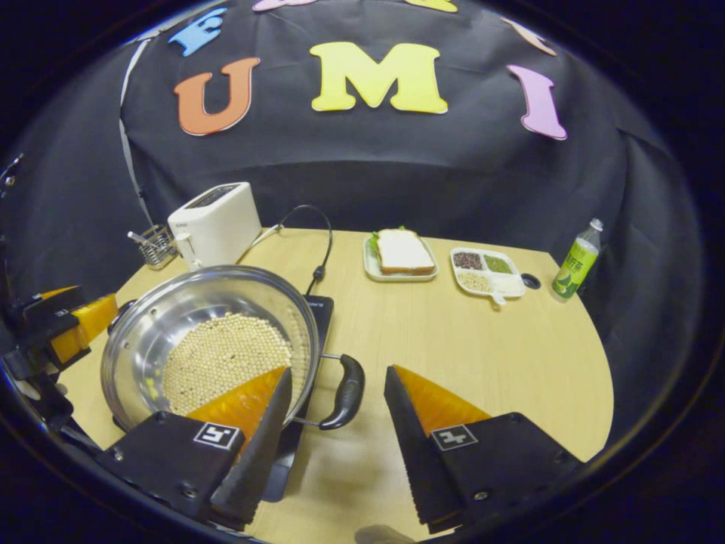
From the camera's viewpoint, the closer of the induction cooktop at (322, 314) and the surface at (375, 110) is the induction cooktop at (322, 314).
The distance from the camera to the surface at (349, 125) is 0.551 meters.
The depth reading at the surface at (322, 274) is 0.467 meters.
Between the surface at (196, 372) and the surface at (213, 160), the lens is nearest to the surface at (196, 372).
